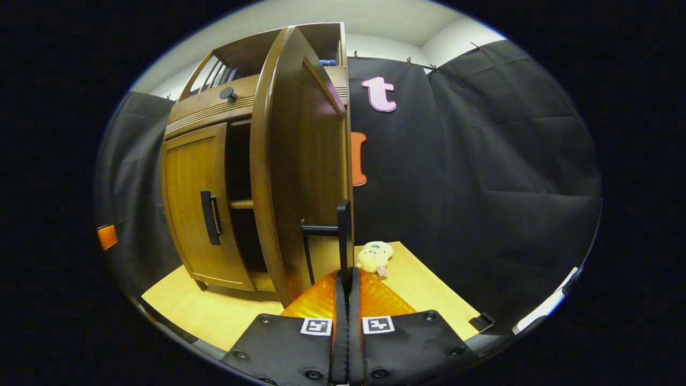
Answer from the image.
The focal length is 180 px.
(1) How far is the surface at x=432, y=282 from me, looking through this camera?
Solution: Approximately 52.5 cm
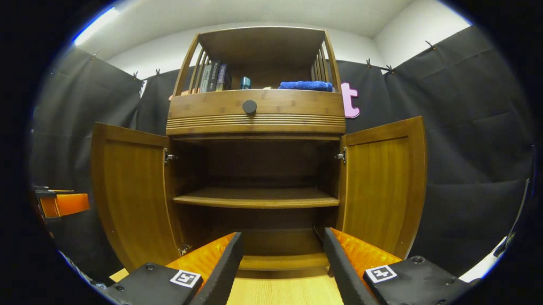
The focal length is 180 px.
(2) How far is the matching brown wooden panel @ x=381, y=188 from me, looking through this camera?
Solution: Approximately 31.7 cm
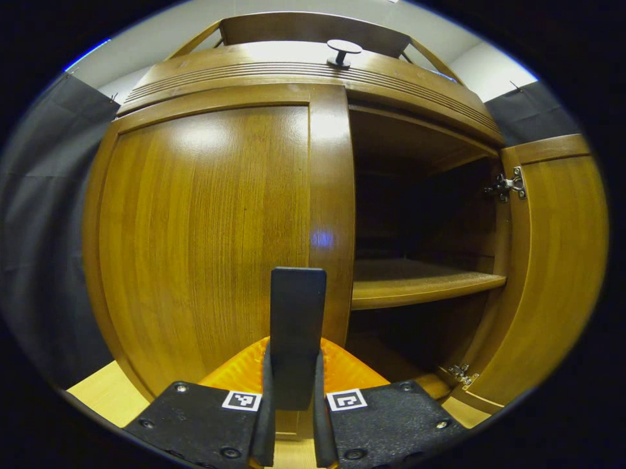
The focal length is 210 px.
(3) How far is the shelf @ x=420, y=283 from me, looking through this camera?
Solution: Approximately 23.1 cm
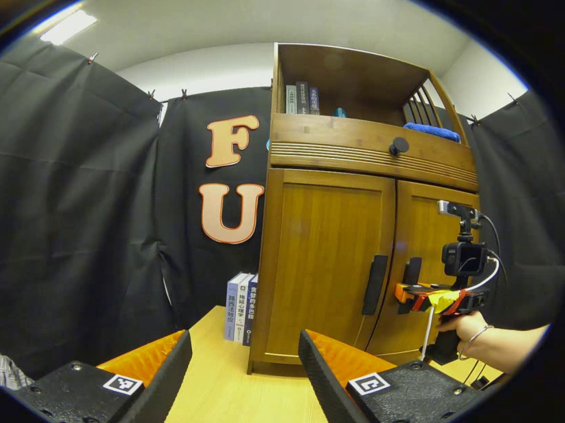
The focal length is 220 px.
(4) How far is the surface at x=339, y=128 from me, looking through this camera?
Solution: Approximately 46.8 cm
